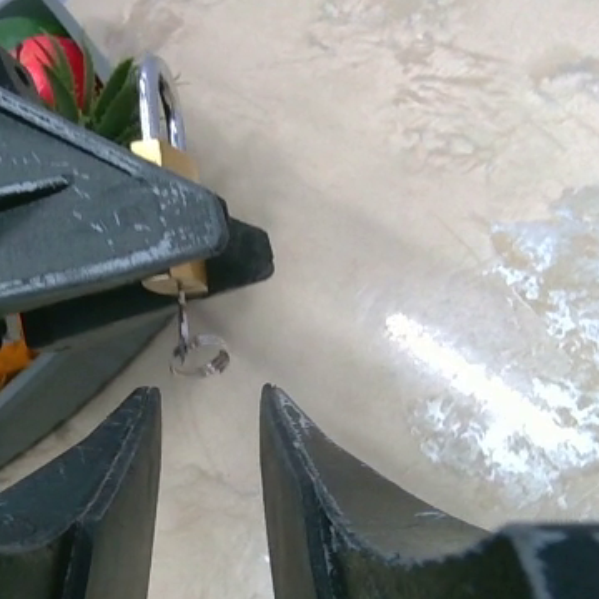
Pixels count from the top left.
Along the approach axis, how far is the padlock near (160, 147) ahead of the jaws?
0.039 meters.
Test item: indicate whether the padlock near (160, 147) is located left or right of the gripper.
Left.
